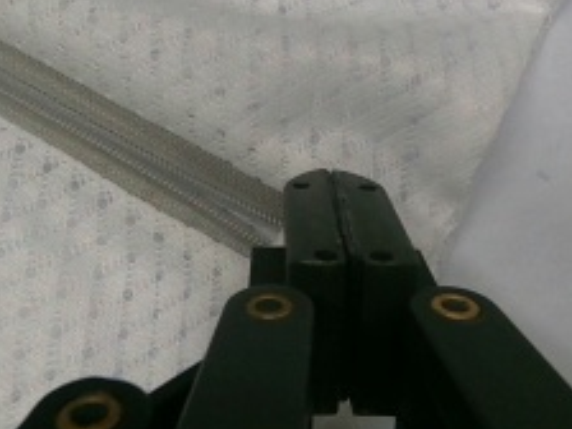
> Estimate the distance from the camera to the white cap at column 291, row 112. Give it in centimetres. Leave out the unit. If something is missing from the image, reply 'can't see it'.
can't see it
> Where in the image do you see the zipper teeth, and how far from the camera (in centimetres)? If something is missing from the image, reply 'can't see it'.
column 21, row 105, 10.7 centimetres
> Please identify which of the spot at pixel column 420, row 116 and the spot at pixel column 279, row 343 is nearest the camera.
spot at pixel column 279, row 343
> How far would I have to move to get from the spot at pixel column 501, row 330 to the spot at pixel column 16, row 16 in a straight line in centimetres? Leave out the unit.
11.1
